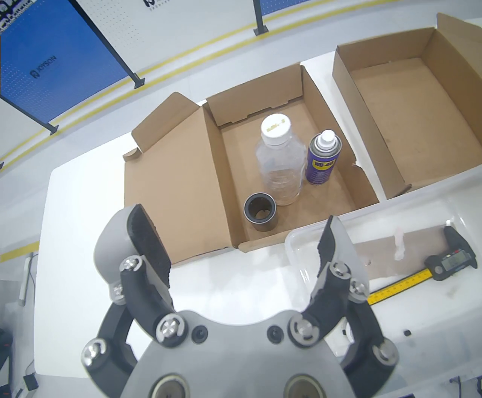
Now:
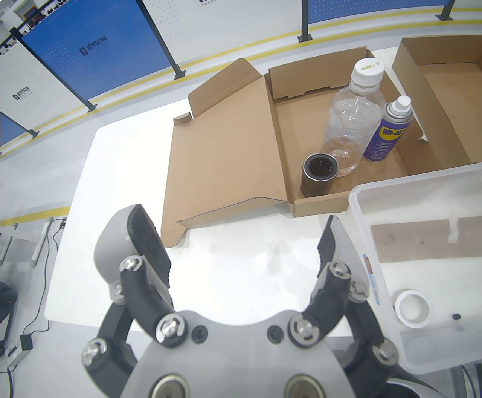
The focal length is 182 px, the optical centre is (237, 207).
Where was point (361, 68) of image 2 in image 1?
[266, 129]
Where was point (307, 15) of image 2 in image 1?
[260, 8]
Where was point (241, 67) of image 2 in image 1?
[178, 100]
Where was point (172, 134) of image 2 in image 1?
[124, 170]
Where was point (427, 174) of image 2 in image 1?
[354, 212]
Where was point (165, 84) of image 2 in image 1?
[126, 95]
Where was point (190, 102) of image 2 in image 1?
[135, 138]
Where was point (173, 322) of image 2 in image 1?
on the gripper
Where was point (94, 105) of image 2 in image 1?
[55, 127]
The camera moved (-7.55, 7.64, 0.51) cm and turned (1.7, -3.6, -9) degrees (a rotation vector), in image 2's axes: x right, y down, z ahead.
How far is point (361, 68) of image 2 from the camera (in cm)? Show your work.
Match in image 1: (266, 129)
Lens distortion: too large to triangulate
Depth ≈ 17.4 cm
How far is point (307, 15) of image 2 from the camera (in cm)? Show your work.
Match in image 1: (260, 8)
Lens distortion: too large to triangulate
Depth ≈ 166.5 cm
